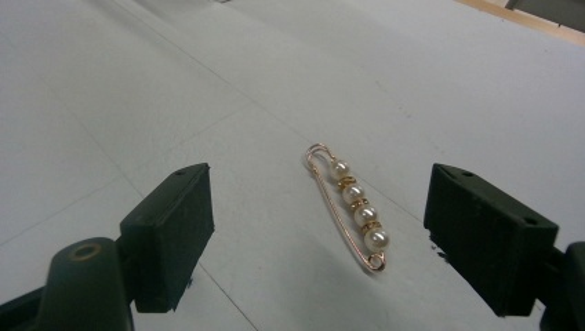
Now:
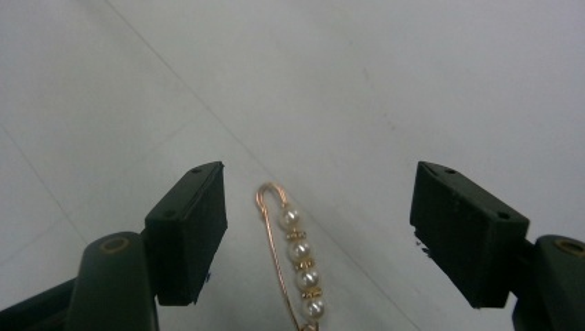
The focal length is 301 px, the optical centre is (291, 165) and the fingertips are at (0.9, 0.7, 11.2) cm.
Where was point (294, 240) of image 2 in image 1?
[347, 185]
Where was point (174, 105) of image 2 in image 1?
[224, 100]
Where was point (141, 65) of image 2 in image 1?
[195, 75]
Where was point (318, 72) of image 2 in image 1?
[340, 81]
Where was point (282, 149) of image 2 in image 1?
[321, 127]
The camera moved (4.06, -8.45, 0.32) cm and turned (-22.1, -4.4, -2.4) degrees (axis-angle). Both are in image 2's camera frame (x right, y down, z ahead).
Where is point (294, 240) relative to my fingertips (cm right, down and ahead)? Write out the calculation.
Same point in image 1: (347, 185)
Lens distortion: small
Without the rotation = (347, 185) rotated by (22.1, 4.4, 2.4) degrees = (377, 68)
Shift in y = 68 − 240 = -172 px
Pixels from centre = 68 − 165 = -97 px
Depth = (focal length × move down − pixels from centre × move ahead) ÷ shift = (301 × (-8.45) − (-97) × 0.32) ÷ (-172) = (-2543.45 − (-31.04)) ÷ (-172) = -2512.41 ÷ (-172) = 14.6 cm
Right of the camera = (x − centre x) × depth ÷ focal length = (294 − 291) × 14.6 ÷ 301 = 0.1 cm
Down from the camera = (y − centre y) × depth ÷ focal length = (240 − 165) × 14.6 ÷ 301 = 3.6 cm
Offset = (right, down, depth) − fingertips = (0.1, 3.6, 14.6) − (0.9, 0.7, 11.2) = (-0.8, 2.9, 3.4) cm
Would the fingertips close on that exact spot? no
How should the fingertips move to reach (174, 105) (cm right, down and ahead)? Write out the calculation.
Same point in image 1: (224, 100)
Lens distortion: small
Without the rotation = (224, 100) rotated by (22.1, 4.4, 2.4) degrees = (244, -41)
Shift in y = -41 − 105 = -146 px
Pixels from centre = -41 − 165 = -206 px
Depth = (focal length × move down − pixels from centre × move ahead) ÷ shift = (301 × (-8.45) − (-206) × 0.32) ÷ (-146) = (-2543.45 − (-65.92)) ÷ (-146) = -2477.53 ÷ (-146) = 17.0 cm
Right of the camera = (x − centre x) × depth ÷ focal length = (174 − 291) × 17.0 ÷ 301 = -6.6 cm
Down from the camera = (y − centre y) × depth ÷ focal length = (105 − 165) × 17.0 ÷ 301 = -3.4 cm
Offset = (right, down, depth) − fingertips = (-6.6, -3.4, 17.0) − (0.9, 0.7, 11.2) = (-7.5, -4.1, 5.8) cm
Would the fingertips close on that exact spot? no
